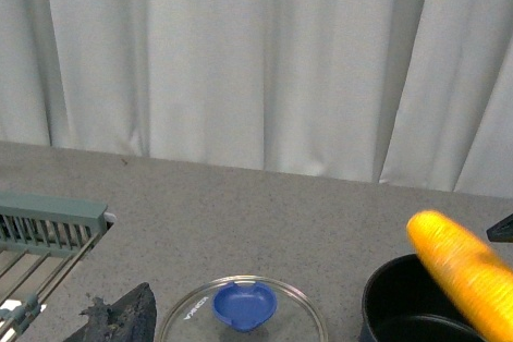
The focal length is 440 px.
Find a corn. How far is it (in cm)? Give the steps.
Position in the image: (474, 278)
Edges: (454, 303), (497, 257)
Span in the image = √((497 - 454)² + (303 - 257)²) = 63 px
Actual span ≈ 3.9 cm
Depth = focal length × actual span / span in the image = 440 × 3.9 / 63 = 27.2 cm
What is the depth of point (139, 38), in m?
0.664
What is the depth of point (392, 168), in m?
0.712
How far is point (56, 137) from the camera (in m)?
0.793
